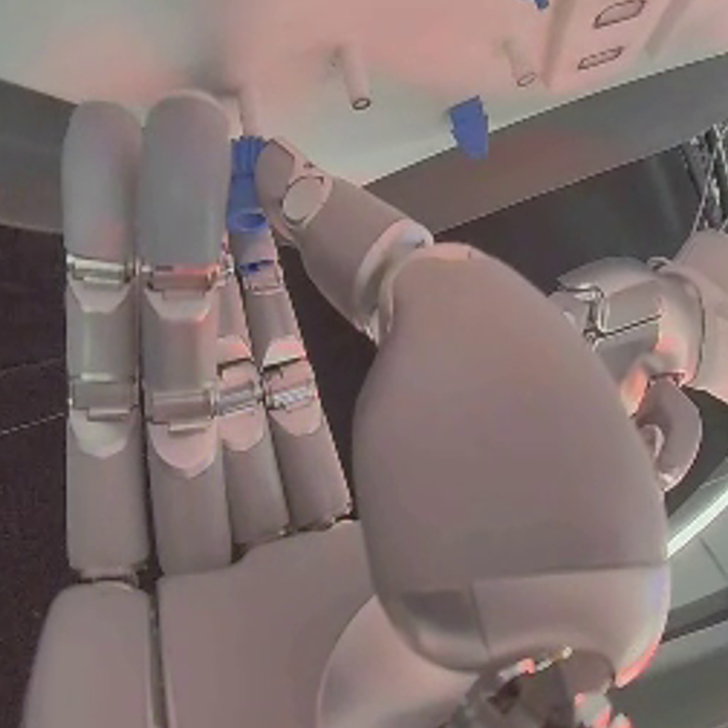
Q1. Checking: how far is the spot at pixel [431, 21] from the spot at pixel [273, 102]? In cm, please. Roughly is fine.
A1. 7 cm

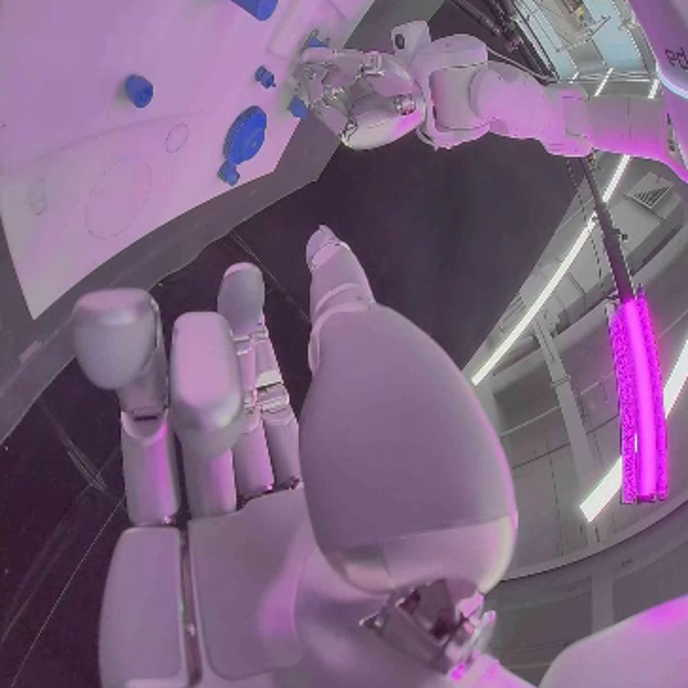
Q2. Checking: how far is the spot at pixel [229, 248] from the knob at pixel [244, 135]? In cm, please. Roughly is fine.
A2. 64 cm

